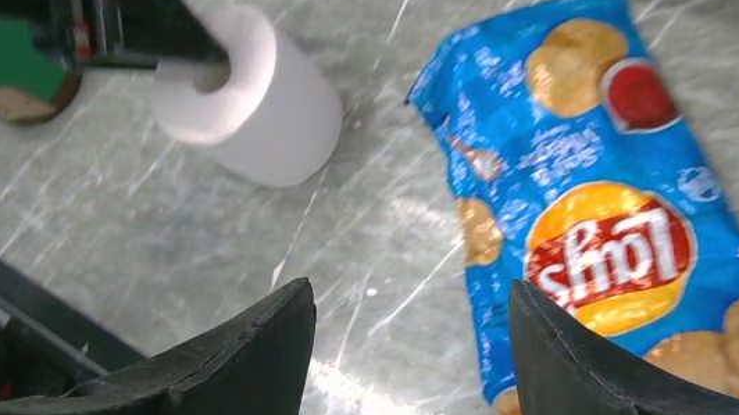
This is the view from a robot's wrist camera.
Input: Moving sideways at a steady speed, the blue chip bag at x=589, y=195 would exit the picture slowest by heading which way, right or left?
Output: Left
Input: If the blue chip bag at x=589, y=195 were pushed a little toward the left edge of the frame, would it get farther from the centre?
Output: No
